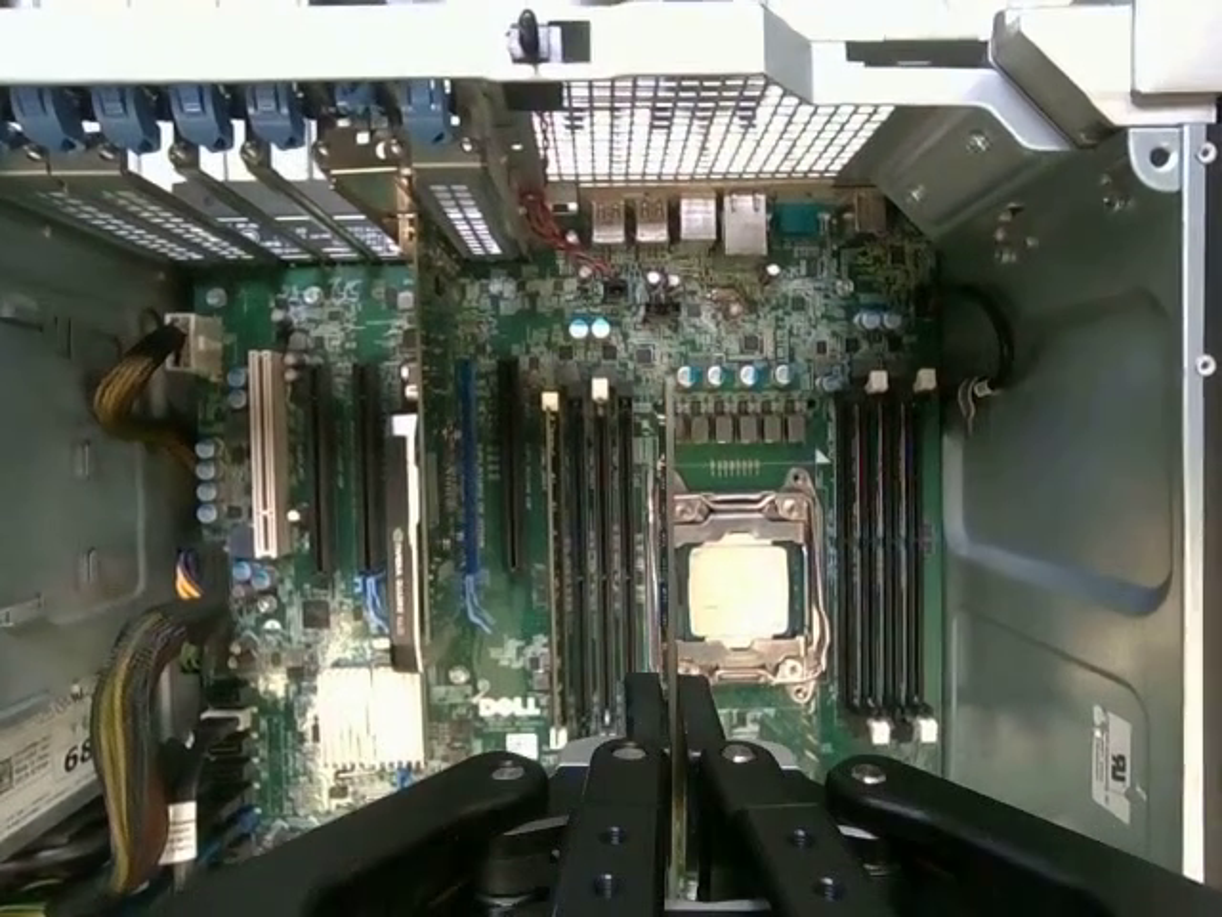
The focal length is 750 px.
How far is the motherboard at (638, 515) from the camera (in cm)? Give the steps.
Real size ≈ 31.4 cm
Opposite edges: (213, 546), (938, 494)
Size in pixels = sqrt((938 - 213)^2 + (546 - 494)^2) = 727 px
Distance = focal length * real size / size in pixels = 750 * 31.4 / 727 = 32.4 cm
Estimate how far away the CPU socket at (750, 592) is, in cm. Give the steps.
Real size ≈ 8.2 cm
Opposite edges: (748, 492), (752, 683)
Size in pixels = sqrt((752 - 748)^2 + (683 - 492)^2) = 191 px
Distance = focal length * real size / size in pixels = 750 * 8.2 / 191 = 32.2 cm
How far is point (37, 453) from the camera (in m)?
0.24
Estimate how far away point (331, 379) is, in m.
0.32
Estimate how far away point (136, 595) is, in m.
0.29
